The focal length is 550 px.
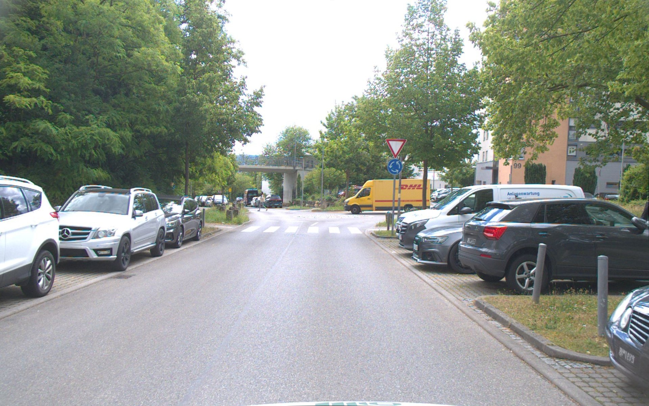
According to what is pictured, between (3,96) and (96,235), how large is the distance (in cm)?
983

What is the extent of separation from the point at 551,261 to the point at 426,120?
13.4 metres

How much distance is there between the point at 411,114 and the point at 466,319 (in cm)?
1786

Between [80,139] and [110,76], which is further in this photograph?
[110,76]

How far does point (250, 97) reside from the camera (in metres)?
22.5

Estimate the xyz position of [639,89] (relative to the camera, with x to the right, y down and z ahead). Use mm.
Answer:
(4777, -1618, 8433)

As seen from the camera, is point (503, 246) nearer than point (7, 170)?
Yes

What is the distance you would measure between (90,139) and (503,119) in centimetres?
2059

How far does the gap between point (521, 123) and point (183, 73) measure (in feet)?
49.5

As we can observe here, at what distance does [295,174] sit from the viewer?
78.1 metres

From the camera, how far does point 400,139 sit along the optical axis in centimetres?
2155

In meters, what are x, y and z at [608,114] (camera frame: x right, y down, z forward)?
(12.15, -3.54, 23.81)

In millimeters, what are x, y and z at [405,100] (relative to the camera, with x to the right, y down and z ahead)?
(3013, -3766, 21851)

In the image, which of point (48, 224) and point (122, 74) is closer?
point (48, 224)

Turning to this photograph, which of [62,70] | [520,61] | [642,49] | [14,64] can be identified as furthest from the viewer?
[62,70]

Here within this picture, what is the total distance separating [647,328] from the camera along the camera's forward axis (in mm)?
4065

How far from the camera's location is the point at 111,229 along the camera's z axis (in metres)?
10.9

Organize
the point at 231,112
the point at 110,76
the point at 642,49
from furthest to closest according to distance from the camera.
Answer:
1. the point at 110,76
2. the point at 231,112
3. the point at 642,49

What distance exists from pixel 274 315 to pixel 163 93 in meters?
14.9

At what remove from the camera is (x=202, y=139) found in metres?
19.7

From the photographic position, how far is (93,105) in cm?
1965

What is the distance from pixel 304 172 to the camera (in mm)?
77517

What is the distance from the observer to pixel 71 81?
57.7ft
